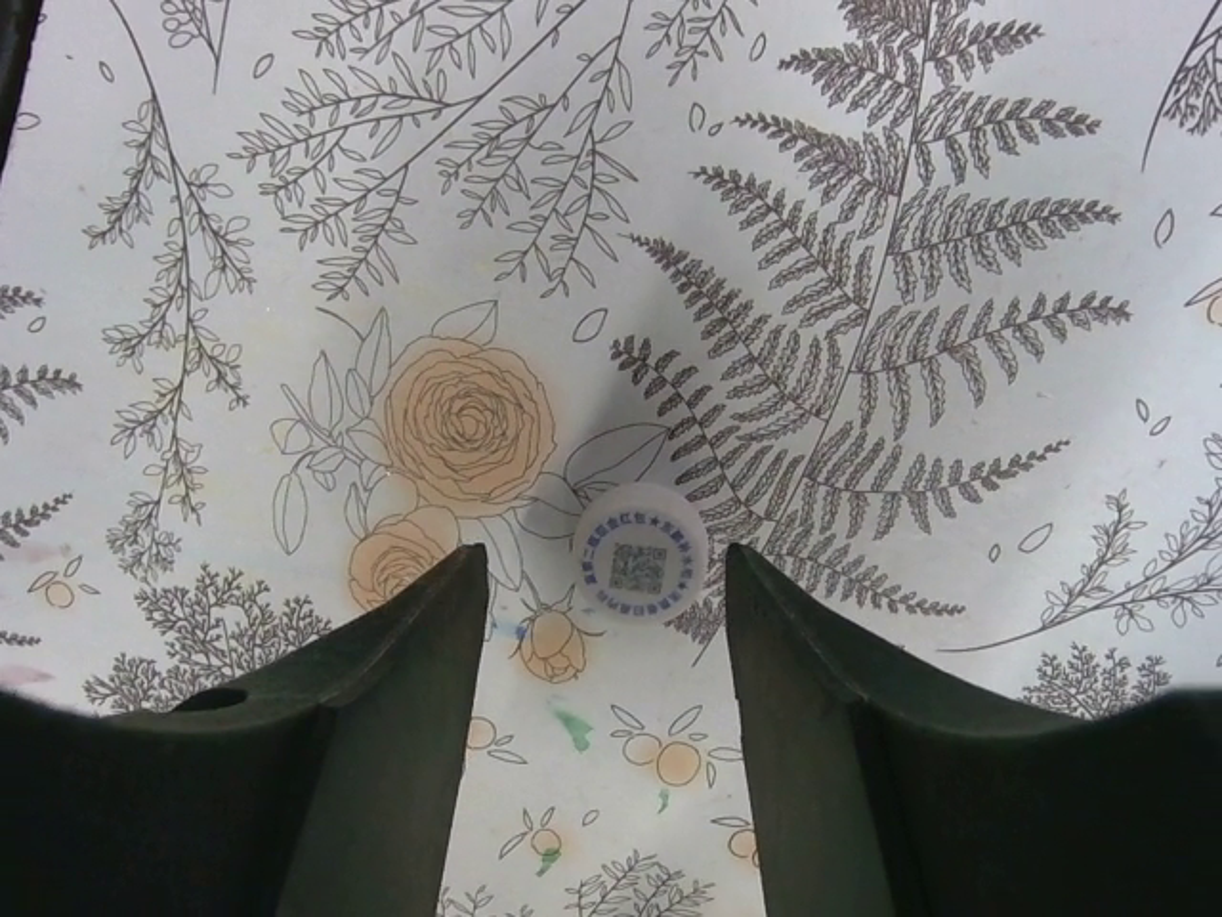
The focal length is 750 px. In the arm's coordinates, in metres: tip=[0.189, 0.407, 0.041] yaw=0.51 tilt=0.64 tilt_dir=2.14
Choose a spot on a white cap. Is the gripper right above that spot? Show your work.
White cap: at (638, 539)
Where the gripper would land: (611, 527)
Error right in the picture ≈ 0.007 m
Error up in the picture ≈ -0.003 m
Picture right, in the arm's axes = (cos(yaw), sin(yaw)) = (cos(0.51), sin(0.51)) = (0.873, 0.488)
Picture up, in the arm's axes = (-sin(yaw), cos(yaw)) = (-0.488, 0.873)
Move = error right * picture right + error up * picture up = 0.007 * (0.873, 0.488) + (-0.003) * (-0.488, 0.873) = (0.008, 0.001) m
Goal = tip + move = (0.189, 0.407) + (0.008, 0.001) = (0.197, 0.408) m
Length of the move = sqrt(0.008^2 + 0.001^2) = 0.008 m
Lined up (within 0.02 m)? 0.008 < 0.02, so yes
